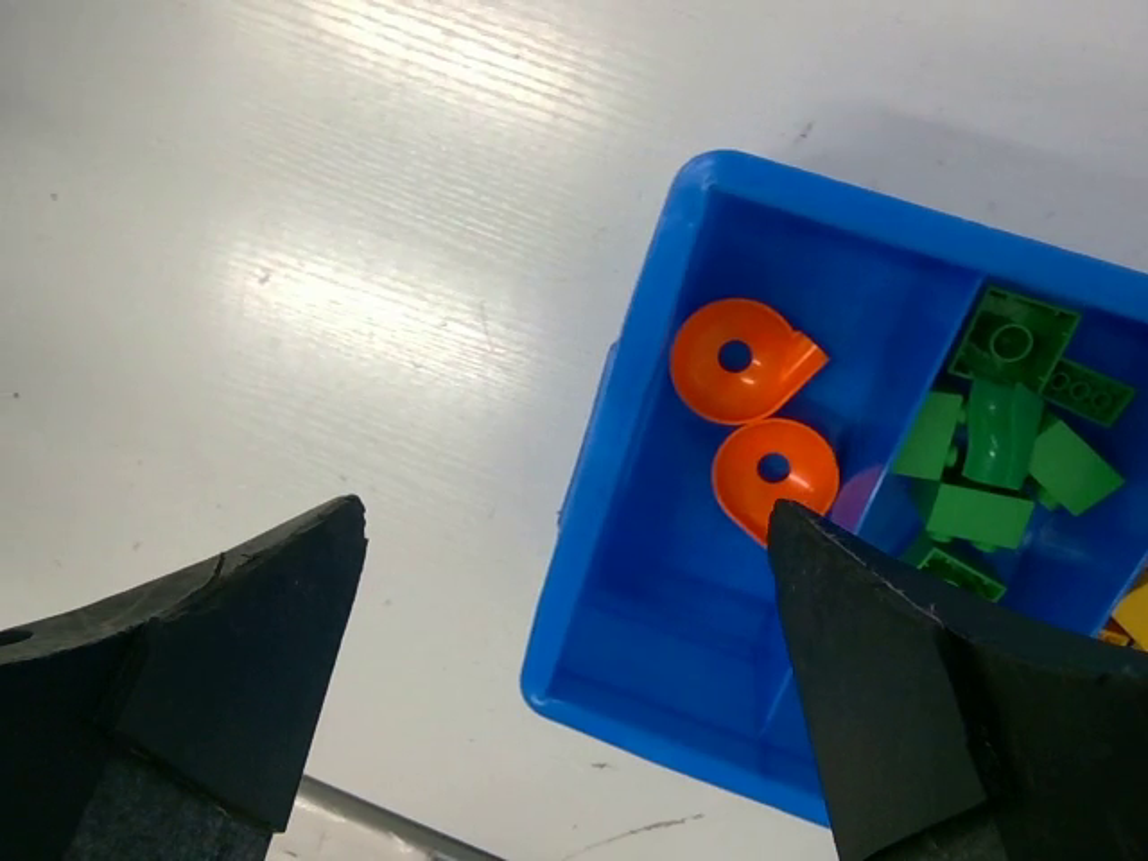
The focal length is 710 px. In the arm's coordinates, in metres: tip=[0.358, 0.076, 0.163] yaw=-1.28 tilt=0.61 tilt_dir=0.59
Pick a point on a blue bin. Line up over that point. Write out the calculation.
Blue bin: pixel (610, 666)
Where the gripper would land: (619, 421)
Error right in the picture ≈ -0.007 m
Error up in the picture ≈ -0.107 m
Picture right, in the arm's axes = (cos(yaw), sin(yaw)) = (cos(-1.28), sin(-1.28)) = (0.287, -0.958)
Picture up, in the arm's axes = (-sin(yaw), cos(yaw)) = (0.958, 0.287)
Move = error right × picture right + error up × picture up = -0.007 × (0.287, -0.958) + (-0.107) × (0.958, 0.287) = (-0.105, -0.024) m
Goal = tip + move = (0.358, 0.076) + (-0.105, -0.024) = (0.253, 0.052) m
Length of the move = √((-0.105)² + (-0.024)²) = 0.108 m
Lined up before moving (within 0.02 m)? 0.108 ≥ 0.02, so no
